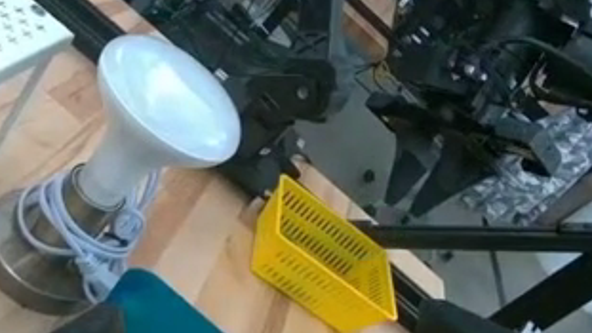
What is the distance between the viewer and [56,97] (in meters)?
0.570

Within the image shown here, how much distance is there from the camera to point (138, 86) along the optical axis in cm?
33.1

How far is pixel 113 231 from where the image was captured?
1.336ft

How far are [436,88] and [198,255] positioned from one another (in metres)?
0.251

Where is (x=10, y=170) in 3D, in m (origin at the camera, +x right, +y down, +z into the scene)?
(-0.223, 0.002, 0.460)

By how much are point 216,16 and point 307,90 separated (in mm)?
2524

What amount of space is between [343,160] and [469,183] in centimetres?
287.6

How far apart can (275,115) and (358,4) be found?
1475 mm

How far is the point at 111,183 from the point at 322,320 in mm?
315

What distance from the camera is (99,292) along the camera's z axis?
395 mm

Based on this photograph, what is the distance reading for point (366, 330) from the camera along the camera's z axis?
666mm

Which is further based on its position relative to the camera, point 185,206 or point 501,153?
point 185,206

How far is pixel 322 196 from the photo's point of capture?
2.758 ft

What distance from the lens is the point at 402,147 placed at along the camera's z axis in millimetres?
578

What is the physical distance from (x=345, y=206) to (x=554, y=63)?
14.81 inches

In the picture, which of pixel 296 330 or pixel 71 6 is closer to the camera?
pixel 296 330

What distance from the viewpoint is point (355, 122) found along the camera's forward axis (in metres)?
3.446

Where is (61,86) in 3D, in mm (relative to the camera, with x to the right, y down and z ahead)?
(-231, -79, 593)

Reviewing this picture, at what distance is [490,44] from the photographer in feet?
1.803

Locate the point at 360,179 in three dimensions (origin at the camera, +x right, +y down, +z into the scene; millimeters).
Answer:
(335, 78, 3384)

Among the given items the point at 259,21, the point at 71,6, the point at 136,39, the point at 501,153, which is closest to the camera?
the point at 136,39

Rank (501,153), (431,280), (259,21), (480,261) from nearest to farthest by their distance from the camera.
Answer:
(501,153)
(431,280)
(259,21)
(480,261)
